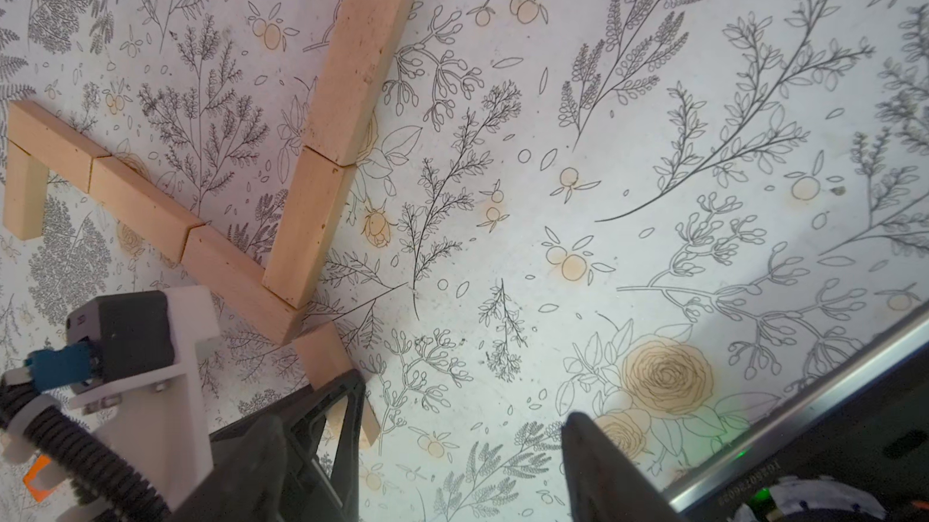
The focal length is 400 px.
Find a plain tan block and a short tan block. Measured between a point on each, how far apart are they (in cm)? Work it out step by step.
Plain tan block: at (375, 7), depth ≈ 19.1 cm
Short tan block: at (221, 268), depth ≈ 25.7 cm
Difference in the image plane ≈ 16.5 cm
Depth difference = 25.7 − 19.1 = 6.6 cm
Distance = √(difference in the image plane² + depth difference²) = √(16.5² + 6.6²) = 17.8 cm
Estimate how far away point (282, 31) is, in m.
0.23
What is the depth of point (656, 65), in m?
0.17
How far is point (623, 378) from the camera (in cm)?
20.2
